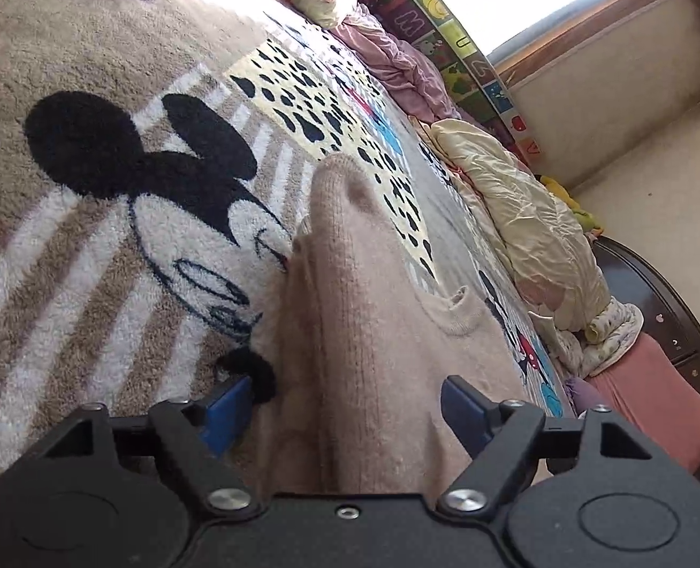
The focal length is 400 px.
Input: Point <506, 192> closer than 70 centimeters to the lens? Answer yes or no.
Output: No
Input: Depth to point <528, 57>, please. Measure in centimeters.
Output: Approx. 149.3 centimeters
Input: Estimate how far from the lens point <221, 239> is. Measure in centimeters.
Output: Approx. 18.0 centimeters
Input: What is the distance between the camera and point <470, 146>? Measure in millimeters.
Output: Approx. 1152 millimeters
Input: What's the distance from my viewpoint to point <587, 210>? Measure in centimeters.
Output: Approx. 178.8 centimeters
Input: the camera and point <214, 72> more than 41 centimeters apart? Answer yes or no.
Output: No
